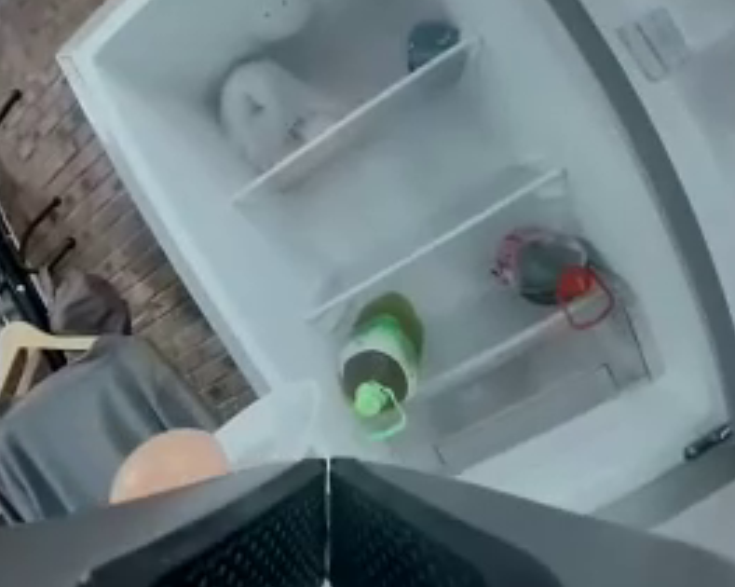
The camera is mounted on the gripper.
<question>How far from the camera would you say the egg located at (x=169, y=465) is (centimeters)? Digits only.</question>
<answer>15.6</answer>
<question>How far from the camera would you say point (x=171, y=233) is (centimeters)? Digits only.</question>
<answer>43.7</answer>
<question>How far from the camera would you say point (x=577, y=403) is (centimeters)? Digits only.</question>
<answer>56.3</answer>
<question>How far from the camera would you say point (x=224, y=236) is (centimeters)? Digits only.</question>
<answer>50.7</answer>
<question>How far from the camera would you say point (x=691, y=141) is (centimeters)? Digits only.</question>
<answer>26.0</answer>
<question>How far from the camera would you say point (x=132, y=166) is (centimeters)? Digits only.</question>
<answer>42.2</answer>
